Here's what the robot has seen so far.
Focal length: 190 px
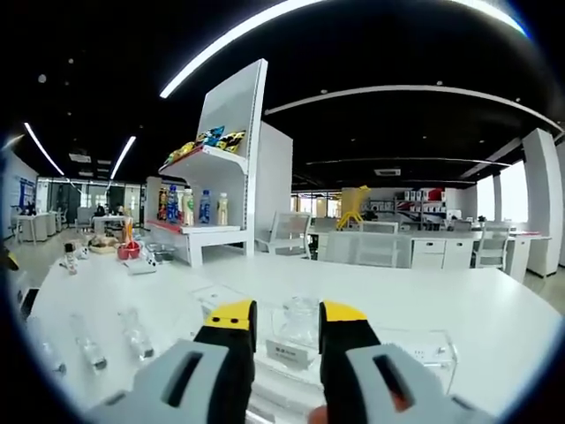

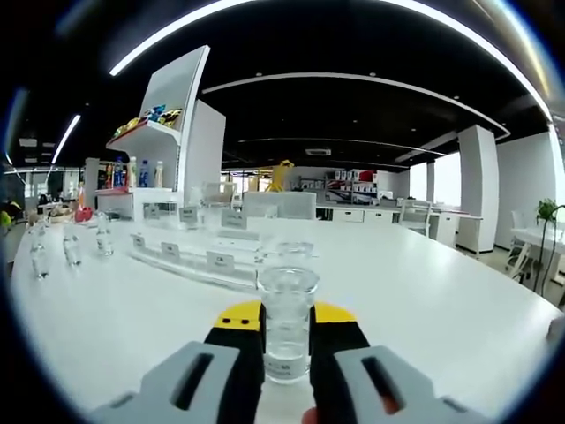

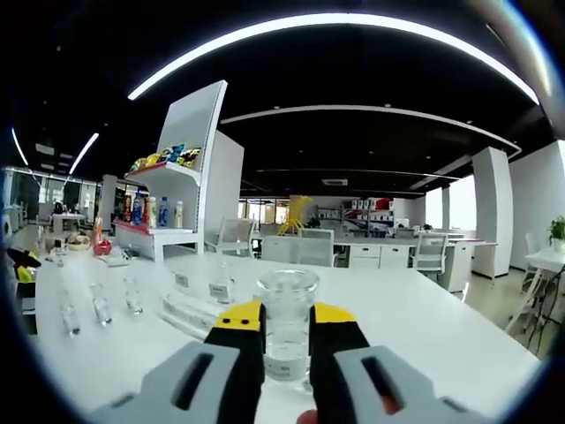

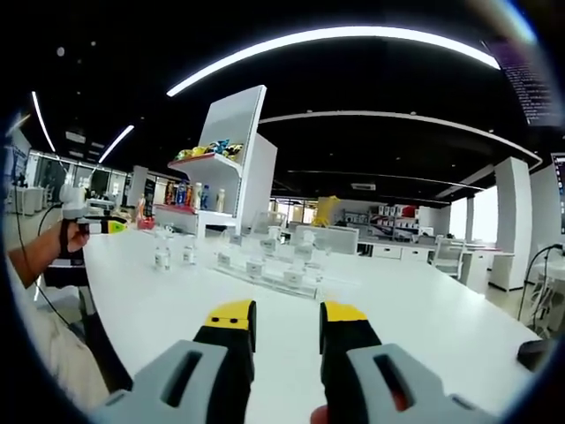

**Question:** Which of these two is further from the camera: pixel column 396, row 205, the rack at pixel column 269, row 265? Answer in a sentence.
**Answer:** Pixel column 396, row 205 is deeper.

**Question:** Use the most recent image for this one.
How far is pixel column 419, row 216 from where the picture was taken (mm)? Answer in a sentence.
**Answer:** It's 4823 millimetres away.

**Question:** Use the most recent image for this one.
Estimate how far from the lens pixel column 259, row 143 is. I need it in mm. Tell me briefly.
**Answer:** Looks like 3563 millimetres.

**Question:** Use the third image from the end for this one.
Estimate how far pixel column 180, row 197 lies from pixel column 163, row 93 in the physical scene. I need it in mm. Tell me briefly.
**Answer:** Roughly 921 millimetres in a straight line.

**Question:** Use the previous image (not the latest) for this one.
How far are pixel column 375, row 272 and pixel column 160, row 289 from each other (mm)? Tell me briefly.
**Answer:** About 997 millimetres.

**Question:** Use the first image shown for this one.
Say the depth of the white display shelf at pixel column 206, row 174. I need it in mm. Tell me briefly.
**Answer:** About 1088 millimetres.

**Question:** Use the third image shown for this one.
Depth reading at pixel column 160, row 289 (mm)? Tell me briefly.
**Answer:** Close to 485 millimetres.

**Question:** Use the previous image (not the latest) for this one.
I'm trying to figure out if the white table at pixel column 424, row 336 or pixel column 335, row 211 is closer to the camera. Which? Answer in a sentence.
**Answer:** The white table at pixel column 424, row 336 is closer.

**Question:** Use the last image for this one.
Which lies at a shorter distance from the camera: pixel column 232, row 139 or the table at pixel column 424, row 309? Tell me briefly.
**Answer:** The table at pixel column 424, row 309.

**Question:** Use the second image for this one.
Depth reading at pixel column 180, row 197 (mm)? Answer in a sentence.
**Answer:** It's about 1055 millimetres away.

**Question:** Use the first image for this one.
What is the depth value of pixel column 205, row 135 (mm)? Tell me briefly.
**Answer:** Around 823 millimetres.

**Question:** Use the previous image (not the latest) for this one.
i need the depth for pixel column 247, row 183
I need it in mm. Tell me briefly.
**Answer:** 5704 millimetres, roughly.

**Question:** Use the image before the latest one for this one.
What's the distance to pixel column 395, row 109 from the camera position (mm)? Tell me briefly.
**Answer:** 2131 millimetres or so.

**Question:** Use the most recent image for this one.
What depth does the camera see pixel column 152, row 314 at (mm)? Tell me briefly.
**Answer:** Estimated at 202 millimetres.

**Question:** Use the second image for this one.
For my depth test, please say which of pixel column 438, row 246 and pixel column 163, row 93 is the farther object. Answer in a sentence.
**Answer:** Pixel column 163, row 93 is farther.

